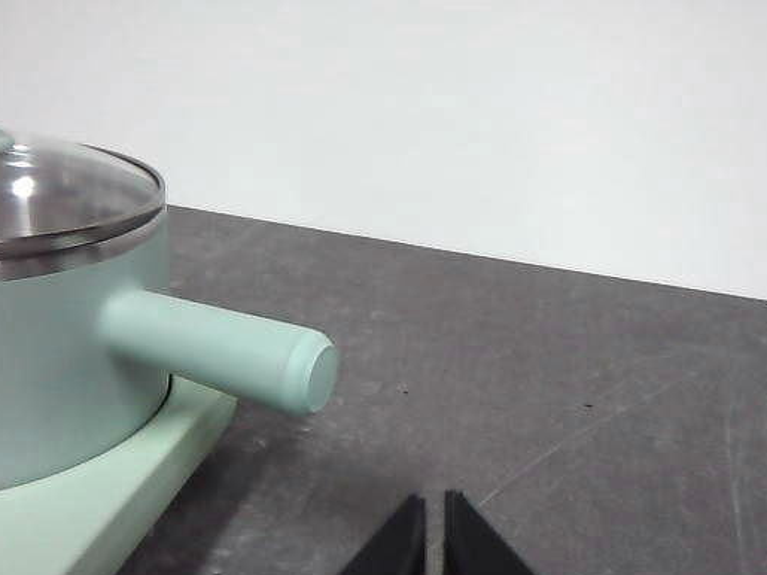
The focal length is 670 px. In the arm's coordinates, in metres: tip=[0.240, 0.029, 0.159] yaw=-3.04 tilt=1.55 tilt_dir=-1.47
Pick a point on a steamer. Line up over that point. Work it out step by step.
Steamer: at (33, 359)
Spot straight below the gripper: below the picture
Offset right in the picture ≈ -0.136 m
Offset up in the picture ≈ 0.110 m
Picture right, in the arm's axes = (cos(yaw), sin(yaw)) = (cos(-3.04), sin(-3.04)) = (-0.995, -0.101)
Picture up, in the arm's axes = (-sin(yaw), cos(yaw)) = (0.101, -0.995)
Move = offset right × picture right + offset up × picture up = -0.136 × (-0.995, -0.101) + 0.110 × (0.101, -0.995) = (0.146, -0.096) m
New position = tip + move = (0.240, 0.029) + (0.146, -0.096) = (0.386, -0.067) m
Length of the move = √(0.146² + (-0.096)²) = 0.175 m
Already lined up (within 0.02 m)? 0.175 ≥ 0.02, so no
